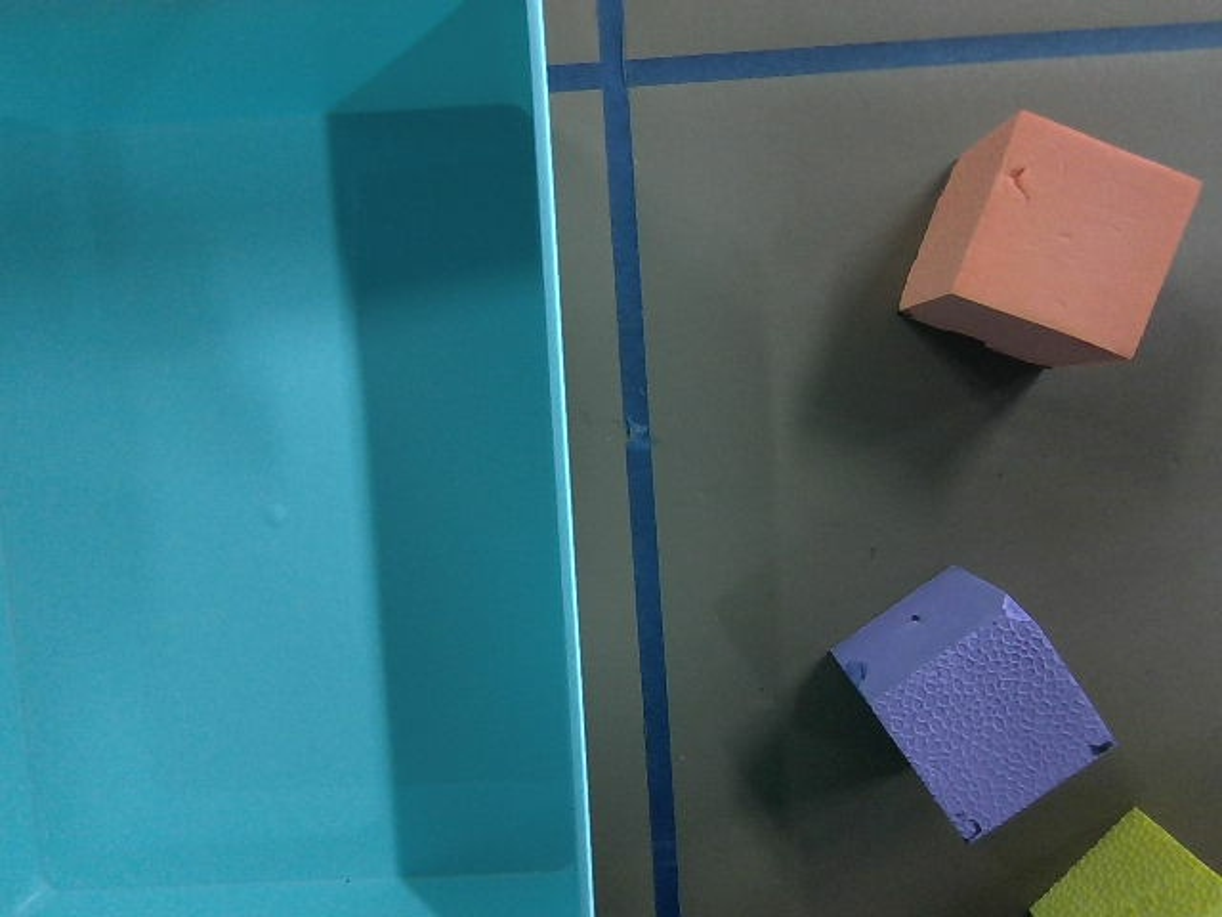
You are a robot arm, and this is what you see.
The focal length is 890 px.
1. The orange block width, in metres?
0.078 metres.
